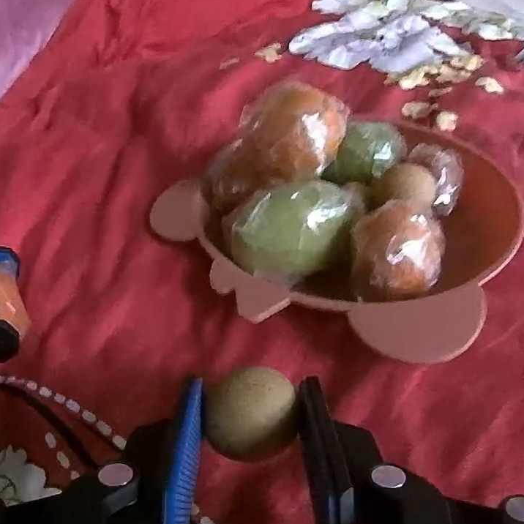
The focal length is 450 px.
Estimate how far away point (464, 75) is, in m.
0.27
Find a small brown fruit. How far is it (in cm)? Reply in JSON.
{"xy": [254, 414], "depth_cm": 10.6}
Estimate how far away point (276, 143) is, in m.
0.17
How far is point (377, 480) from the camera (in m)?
0.08
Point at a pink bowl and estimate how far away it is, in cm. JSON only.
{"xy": [490, 266], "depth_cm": 14.3}
